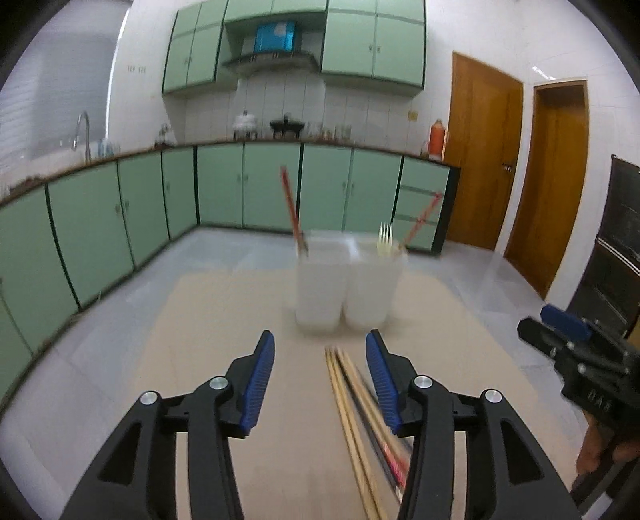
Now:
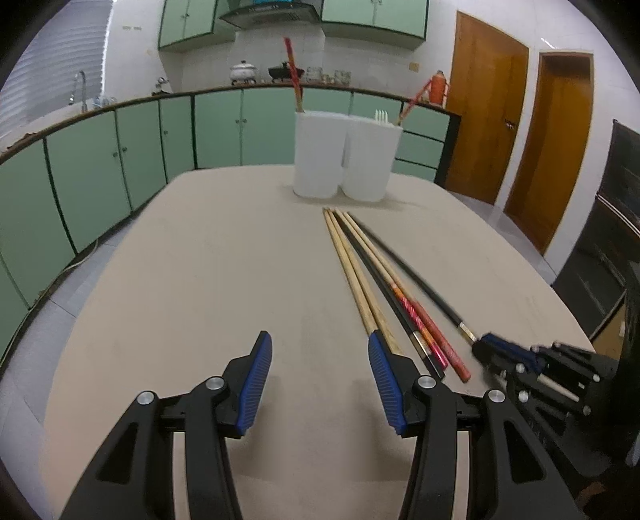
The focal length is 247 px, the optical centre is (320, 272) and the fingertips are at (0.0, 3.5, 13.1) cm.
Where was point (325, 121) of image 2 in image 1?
[327, 267]
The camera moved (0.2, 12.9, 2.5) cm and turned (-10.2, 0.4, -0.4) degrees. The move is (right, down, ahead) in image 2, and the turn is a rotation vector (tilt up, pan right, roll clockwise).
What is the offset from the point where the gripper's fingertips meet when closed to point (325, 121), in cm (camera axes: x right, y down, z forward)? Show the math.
Same point in image 1: (327, 267)
Lens distortion: too large to triangulate
Estimated depth ≈ 27.2 cm
Right of the camera ≈ 0.7 cm
Down from the camera ≈ -19.2 cm
From the fingertips = (right, down, depth) − fingertips = (0.7, -19.2, 27.2) − (0.0, 3.5, 13.1) = (0.7, -22.7, 14.1) cm
Between the fingers? no
